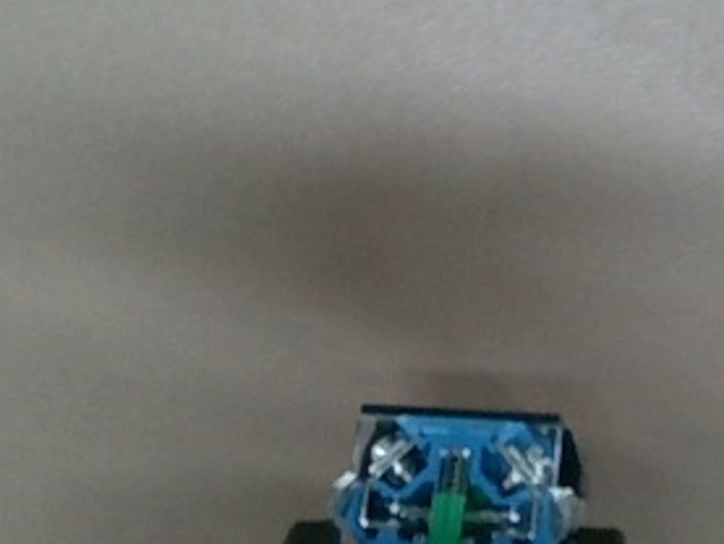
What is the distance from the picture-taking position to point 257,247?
20.7cm

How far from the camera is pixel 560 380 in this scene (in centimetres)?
20.3

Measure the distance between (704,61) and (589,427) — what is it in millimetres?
77

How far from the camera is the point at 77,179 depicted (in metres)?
0.209

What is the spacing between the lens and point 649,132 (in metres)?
0.191

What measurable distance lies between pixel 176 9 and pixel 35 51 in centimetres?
2.9

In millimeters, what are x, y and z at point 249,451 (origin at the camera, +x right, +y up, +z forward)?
(-22, -36, 215)

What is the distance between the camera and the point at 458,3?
0.191 m

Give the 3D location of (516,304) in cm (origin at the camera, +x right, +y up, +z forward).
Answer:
(3.1, -0.6, 20.1)

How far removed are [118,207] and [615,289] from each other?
10.0 centimetres

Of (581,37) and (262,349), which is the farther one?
(262,349)

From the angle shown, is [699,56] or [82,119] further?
[82,119]

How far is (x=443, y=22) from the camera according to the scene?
193 mm

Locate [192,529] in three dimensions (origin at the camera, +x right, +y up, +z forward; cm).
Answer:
(-3.4, -5.3, 22.0)

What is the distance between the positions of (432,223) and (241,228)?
38 mm

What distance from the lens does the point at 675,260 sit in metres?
0.195

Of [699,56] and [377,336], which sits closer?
[699,56]

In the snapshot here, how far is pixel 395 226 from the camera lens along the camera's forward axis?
0.662 feet

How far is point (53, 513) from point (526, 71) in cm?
13.3

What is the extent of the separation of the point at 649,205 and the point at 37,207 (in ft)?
0.396

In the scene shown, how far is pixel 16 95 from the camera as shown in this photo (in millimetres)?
208
